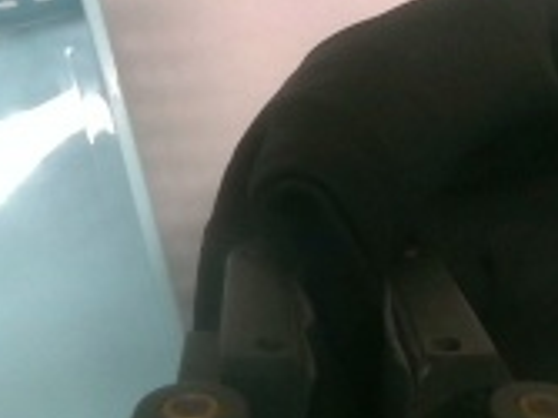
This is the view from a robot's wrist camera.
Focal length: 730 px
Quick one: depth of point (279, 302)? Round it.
9 centimetres.
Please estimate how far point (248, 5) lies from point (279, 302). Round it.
25 centimetres.
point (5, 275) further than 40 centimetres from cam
No.
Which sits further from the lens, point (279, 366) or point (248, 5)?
Point (248, 5).
